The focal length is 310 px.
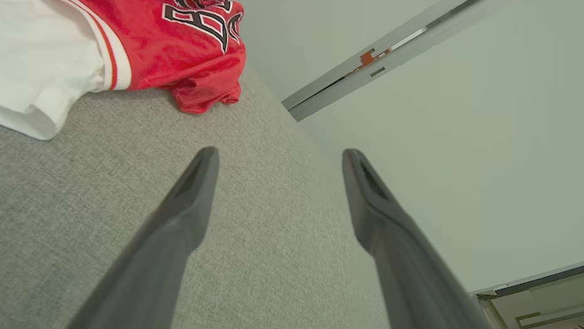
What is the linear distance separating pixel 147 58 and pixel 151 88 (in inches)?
1.21

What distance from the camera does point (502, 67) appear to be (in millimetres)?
692

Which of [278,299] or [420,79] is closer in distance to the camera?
[278,299]

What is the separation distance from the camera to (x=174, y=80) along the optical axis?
0.217 meters

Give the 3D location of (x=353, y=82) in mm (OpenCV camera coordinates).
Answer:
(148, -200, 742)

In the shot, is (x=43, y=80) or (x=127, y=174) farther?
(x=127, y=174)

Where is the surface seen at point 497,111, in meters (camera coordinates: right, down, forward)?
(0.497, -0.129, 0.760)

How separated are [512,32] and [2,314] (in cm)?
85.3

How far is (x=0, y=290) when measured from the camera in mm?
119

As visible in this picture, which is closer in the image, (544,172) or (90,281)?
(90,281)

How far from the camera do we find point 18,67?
5.51 inches

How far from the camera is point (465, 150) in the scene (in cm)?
83.7

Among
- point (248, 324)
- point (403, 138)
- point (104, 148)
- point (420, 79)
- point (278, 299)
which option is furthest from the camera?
point (403, 138)

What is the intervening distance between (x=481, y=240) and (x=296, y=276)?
98.2cm

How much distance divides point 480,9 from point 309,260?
0.628 m

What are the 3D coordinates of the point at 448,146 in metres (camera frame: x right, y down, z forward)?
(0.410, -0.048, 0.833)

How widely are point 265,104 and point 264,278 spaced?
22.3 cm

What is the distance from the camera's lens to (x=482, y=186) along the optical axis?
90.7 centimetres

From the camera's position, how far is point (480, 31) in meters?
0.645

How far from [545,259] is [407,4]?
0.981m

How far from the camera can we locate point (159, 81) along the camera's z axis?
0.693 ft

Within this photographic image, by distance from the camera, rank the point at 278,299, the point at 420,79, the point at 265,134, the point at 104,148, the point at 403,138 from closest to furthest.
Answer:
the point at 104,148 → the point at 278,299 → the point at 265,134 → the point at 420,79 → the point at 403,138

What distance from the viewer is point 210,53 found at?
24.6 cm
